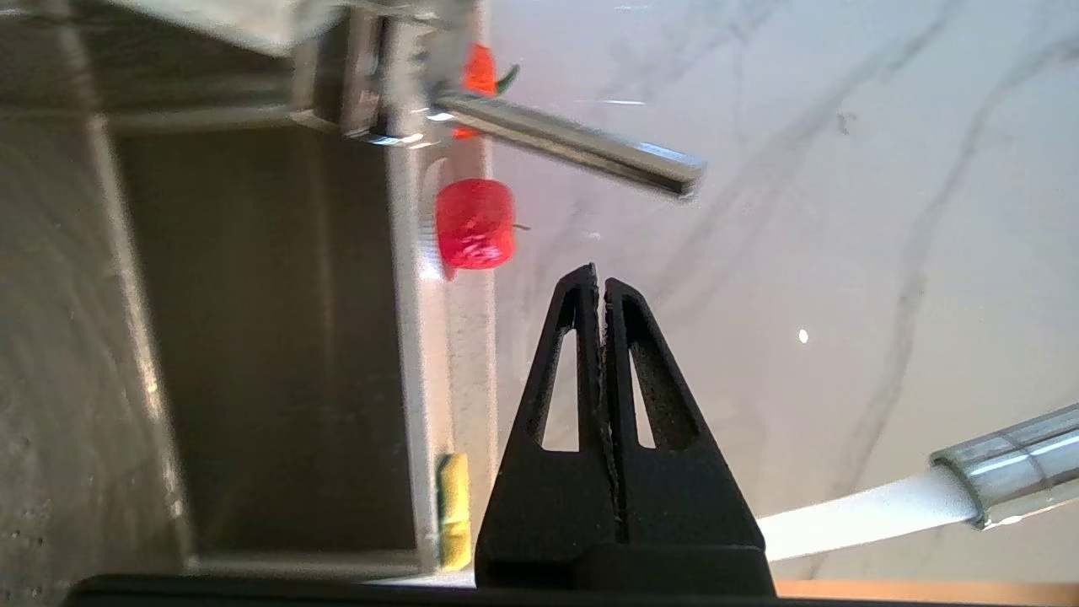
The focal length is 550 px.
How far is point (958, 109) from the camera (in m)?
0.538
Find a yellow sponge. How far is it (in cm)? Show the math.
Position in the image: (455, 519)
Opposite edges: (452, 454), (456, 569)
Size in the image = √((456 − 452)² + (569 − 454)²) = 115 px
Actual size ≈ 10.4 cm
Distance from the camera = focal length × actual size / size in the image = 550 × 10.4 / 115 = 49.7 cm
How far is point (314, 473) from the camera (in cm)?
47.0
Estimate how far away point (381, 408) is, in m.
0.461
